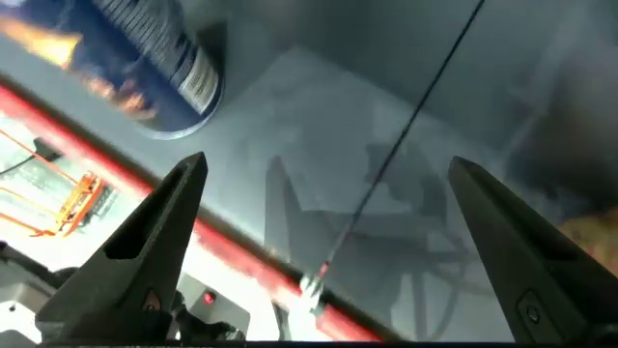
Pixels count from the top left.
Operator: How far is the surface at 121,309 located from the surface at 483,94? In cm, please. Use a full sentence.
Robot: The surface at 121,309 and the surface at 483,94 sit about 23.1 centimeters from each other.
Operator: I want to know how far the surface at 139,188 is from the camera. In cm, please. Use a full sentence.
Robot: The surface at 139,188 appears at a camera distance of 21.1 centimeters.
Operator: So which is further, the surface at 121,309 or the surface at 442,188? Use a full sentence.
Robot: As for the surface at 121,309 and the surface at 442,188, the farther away is the surface at 442,188.
